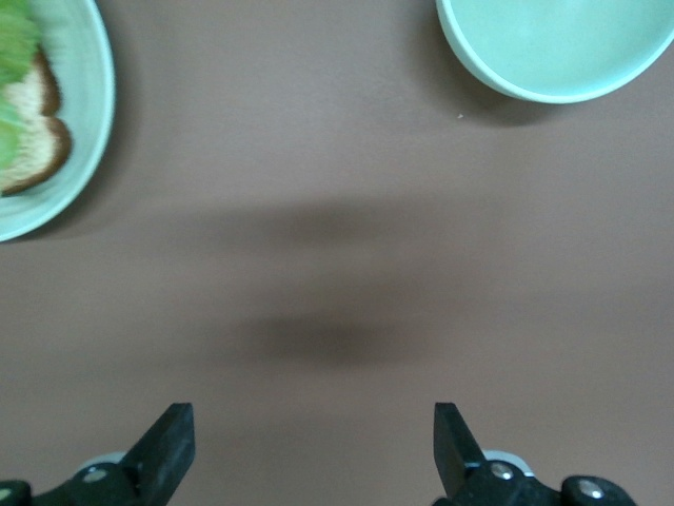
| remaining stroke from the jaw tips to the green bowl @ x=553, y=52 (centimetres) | 9.7 |
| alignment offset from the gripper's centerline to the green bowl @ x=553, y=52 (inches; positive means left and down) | [-5.5, -7.0] |
